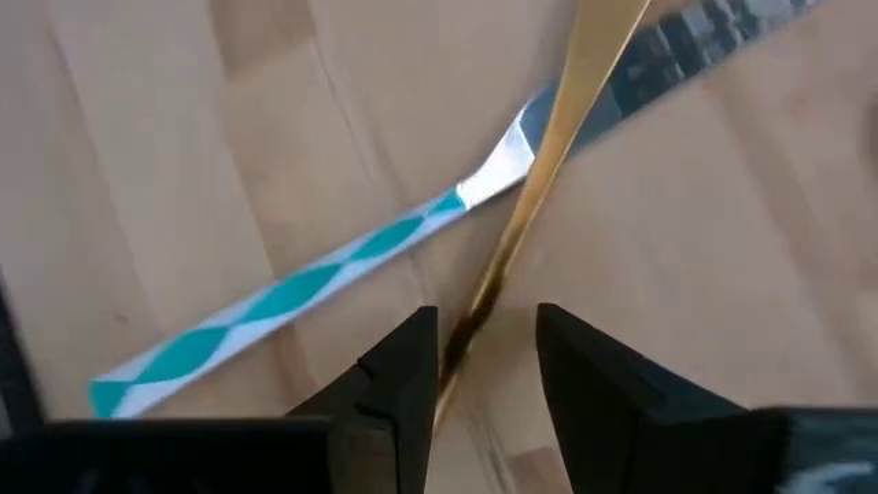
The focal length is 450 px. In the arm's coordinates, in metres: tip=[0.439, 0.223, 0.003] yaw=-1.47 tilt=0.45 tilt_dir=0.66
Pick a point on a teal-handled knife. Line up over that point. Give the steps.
Teal-handled knife: pixel (316, 287)
Going straight down, the gripper lands at: (490, 322)
Gap right in the image ≈ -0.043 m
Gap up in the image ≈ 0.007 m
Image right, in the arm's axes = (cos(yaw), sin(yaw)) = (cos(-1.47), sin(-1.47)) = (0.101, -0.995)
Image up, in the arm's axes = (-sin(yaw), cos(yaw)) = (0.995, 0.101)
Move = gap right × image right + gap up × image up = -0.043 × (0.101, -0.995) + 0.007 × (0.995, 0.101) = (0.003, 0.043) m
New position = tip + move = (0.439, 0.223) + (0.003, 0.043) = (0.442, 0.266) m
Length of the move = √(0.003² + 0.043²) = 0.043 m
Lined up before moving (within 0.02 m)? 0.043 ≥ 0.02, so no
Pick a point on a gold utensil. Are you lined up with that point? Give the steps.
Gold utensil: pixel (528, 206)
Going straight down, the gripper lands at: (490, 322)
Gap right in the image ≈ 0.010 m
Gap up in the image ≈ 0.028 m
Image right, in the arm's axes = (cos(yaw), sin(yaw)) = (cos(-1.47), sin(-1.47)) = (0.101, -0.995)
Image up, in the arm's axes = (-sin(yaw), cos(yaw)) = (0.995, 0.101)
Move = gap right × image right + gap up × image up = 0.010 × (0.101, -0.995) + 0.028 × (0.995, 0.101) = (0.029, -0.007) m
New position = tip + move = (0.439, 0.223) + (0.029, -0.007) = (0.468, 0.216) m
Length of the move = √(0.029² + (-0.007)²) = 0.030 m
Lined up (within 0.02 m)? 0.030 ≥ 0.02, so no
